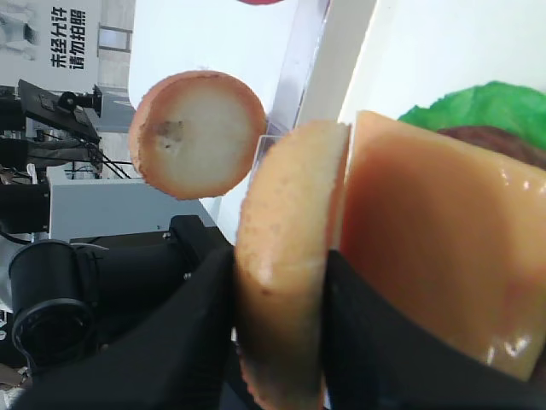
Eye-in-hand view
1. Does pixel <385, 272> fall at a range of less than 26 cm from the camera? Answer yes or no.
Yes.
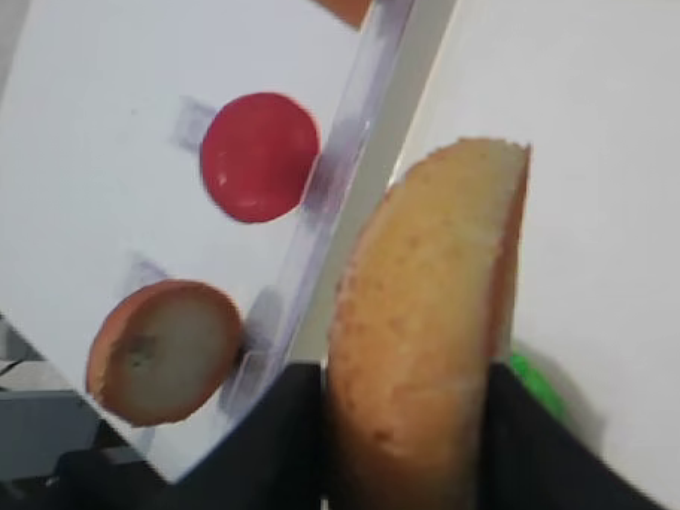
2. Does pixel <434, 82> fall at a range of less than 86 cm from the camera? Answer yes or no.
Yes.
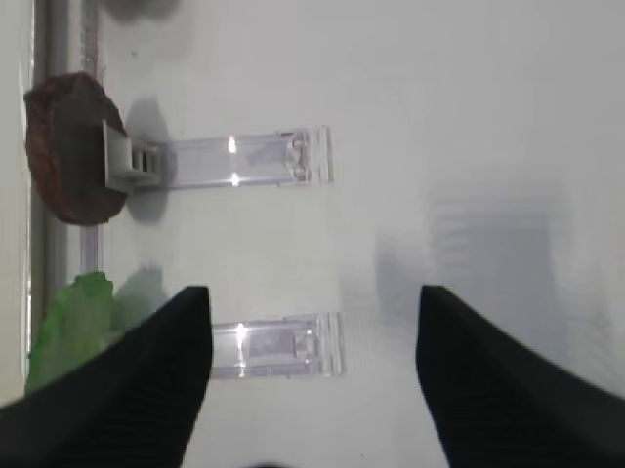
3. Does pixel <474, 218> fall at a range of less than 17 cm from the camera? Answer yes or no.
No.
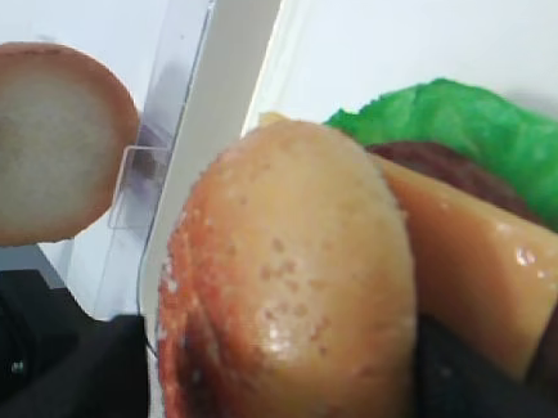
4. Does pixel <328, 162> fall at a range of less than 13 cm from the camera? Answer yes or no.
Yes.
